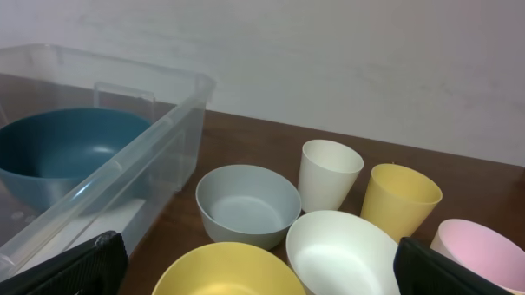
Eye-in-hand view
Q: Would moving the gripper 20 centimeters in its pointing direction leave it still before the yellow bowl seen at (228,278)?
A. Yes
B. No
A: B
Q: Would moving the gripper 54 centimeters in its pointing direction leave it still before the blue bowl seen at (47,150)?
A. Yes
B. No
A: B
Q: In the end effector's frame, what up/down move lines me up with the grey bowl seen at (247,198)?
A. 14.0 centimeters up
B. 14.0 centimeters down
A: B
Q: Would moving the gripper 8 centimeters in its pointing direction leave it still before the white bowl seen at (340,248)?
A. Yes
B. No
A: A
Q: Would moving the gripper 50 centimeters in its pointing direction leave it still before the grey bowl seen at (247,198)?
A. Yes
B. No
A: B
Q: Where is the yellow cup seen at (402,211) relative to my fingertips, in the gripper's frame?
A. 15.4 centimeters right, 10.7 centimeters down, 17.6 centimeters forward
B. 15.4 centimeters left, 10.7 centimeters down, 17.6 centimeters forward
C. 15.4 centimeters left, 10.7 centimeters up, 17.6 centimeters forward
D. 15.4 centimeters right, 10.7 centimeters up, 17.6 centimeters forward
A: A
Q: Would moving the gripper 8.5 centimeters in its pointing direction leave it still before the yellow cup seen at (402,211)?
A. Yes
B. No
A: A
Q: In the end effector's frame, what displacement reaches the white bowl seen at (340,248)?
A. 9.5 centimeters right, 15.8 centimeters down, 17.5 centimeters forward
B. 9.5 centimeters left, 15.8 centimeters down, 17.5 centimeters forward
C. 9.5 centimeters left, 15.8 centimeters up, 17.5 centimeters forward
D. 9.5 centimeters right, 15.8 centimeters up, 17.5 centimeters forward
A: A
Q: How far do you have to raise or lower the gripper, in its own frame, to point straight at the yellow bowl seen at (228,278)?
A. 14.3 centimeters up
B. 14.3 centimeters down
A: B
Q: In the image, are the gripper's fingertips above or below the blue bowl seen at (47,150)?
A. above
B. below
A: B
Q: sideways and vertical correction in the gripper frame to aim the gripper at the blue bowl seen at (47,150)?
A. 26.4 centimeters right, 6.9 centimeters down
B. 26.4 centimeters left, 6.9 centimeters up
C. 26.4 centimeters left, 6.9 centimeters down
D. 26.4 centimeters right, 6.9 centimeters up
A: C
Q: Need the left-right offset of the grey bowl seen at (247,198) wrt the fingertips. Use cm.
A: 1.3 centimeters left
